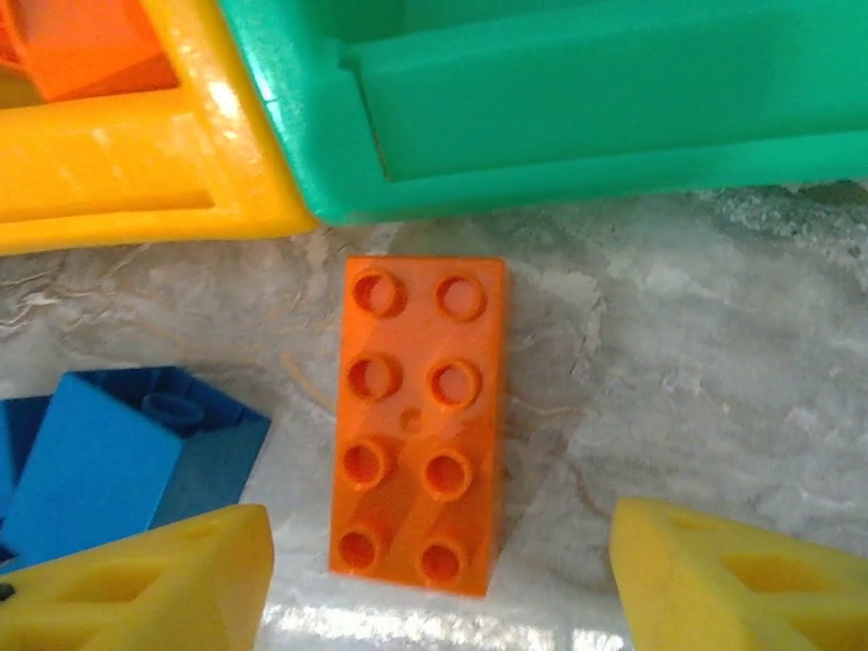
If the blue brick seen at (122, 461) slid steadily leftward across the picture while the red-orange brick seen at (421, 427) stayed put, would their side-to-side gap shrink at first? No.
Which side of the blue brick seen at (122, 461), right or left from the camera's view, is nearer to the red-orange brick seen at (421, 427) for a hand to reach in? Right.
